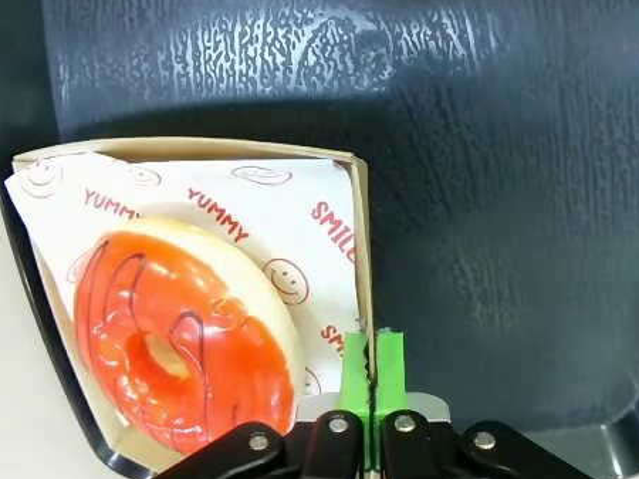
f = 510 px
Question: With the spot at pixel (x=7, y=80) as zero, what's the depth of the spot at pixel (x=614, y=297), in cm?
Answer: 3 cm.

Question: Point to a carton, then give the depth in cm.
Answer: (x=193, y=149), 16 cm

Question: Quick one: depth of the spot at pixel (x=244, y=175), in cm?
Answer: 15 cm.

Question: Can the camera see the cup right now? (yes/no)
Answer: No.

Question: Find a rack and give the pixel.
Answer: This photo doesn't show any rack.

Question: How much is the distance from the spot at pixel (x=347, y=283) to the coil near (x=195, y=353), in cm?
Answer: I can't see the coil here.

Question: Point to any tray.
Answer: (x=504, y=85)

